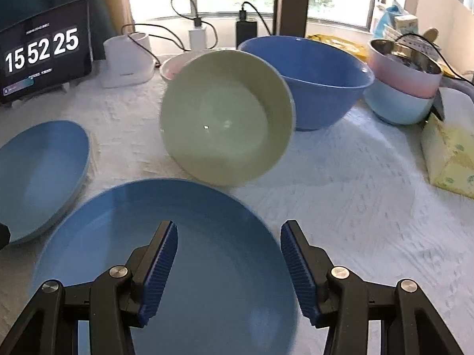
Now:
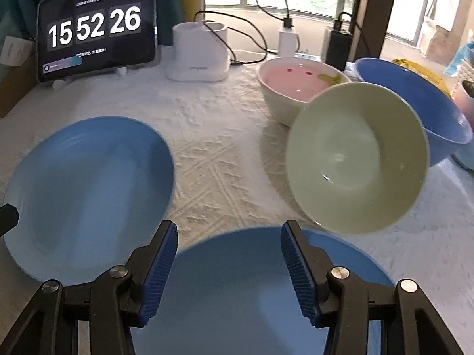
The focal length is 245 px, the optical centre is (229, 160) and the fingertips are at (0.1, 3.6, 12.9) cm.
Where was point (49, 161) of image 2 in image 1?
[6, 164]
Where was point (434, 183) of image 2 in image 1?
[347, 139]
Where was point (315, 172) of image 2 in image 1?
[202, 140]
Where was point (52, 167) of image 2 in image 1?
[8, 168]
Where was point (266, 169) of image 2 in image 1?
[168, 145]
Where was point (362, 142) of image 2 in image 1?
[246, 106]
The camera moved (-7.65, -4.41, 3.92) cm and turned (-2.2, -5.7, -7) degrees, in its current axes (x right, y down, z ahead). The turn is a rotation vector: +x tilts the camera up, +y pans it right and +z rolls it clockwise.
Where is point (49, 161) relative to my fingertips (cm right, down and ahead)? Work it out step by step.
In image 1: (6, 164)
Lens distortion: too large to triangulate
Estimated depth ≈ 22.4 cm
Right of the camera ≈ -20.4 cm
Down from the camera ≈ 0.1 cm
Offset = (right, down, depth) − fingertips = (-20.4, 0.1, 22.4) − (0.1, 3.6, 12.9) = (-20.5, -3.5, 9.5) cm
Is that point where the fingertips would close? no
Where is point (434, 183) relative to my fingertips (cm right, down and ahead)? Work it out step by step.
In image 1: (347, 139)
Lens distortion: too large to triangulate
Estimated depth ≈ 22.1 cm
Right of the camera ≈ 25.4 cm
Down from the camera ≈ 2.8 cm
Offset = (right, down, depth) − fingertips = (25.4, 2.8, 22.1) − (0.1, 3.6, 12.9) = (25.3, -0.8, 9.2) cm
Is that point where the fingertips would close? no
